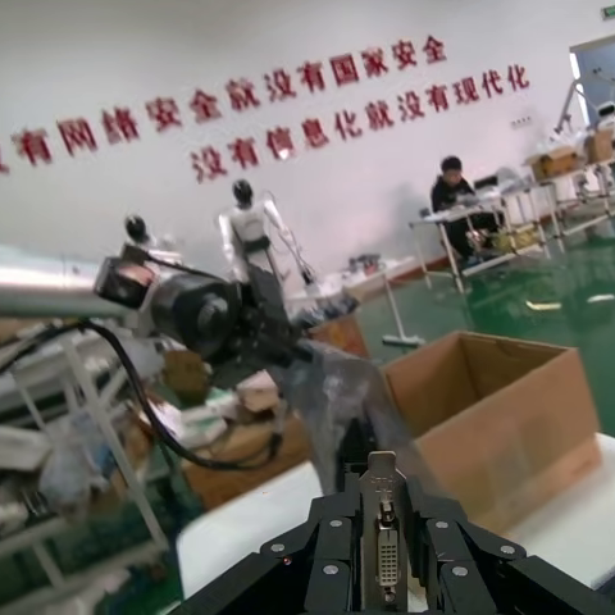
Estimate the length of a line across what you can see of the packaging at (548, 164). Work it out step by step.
Real size: about 39.9 cm
Edges: (533, 170), (577, 155)
Size in the image = sqrt((577 - 533)^2 + (170 - 155)^2) = 46 px
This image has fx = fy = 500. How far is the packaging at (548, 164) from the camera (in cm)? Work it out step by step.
Distance from the camera = focal length * real size / size in the image = 500 * 39.9 / 46 = 433.7 cm
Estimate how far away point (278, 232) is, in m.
4.18
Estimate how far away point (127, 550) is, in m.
2.00
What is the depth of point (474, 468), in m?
0.56
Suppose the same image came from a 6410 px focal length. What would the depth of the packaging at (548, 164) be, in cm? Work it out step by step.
Distance from the camera = focal length * real size / size in the image = 6410 * 39.9 / 46 = 5560.0 cm
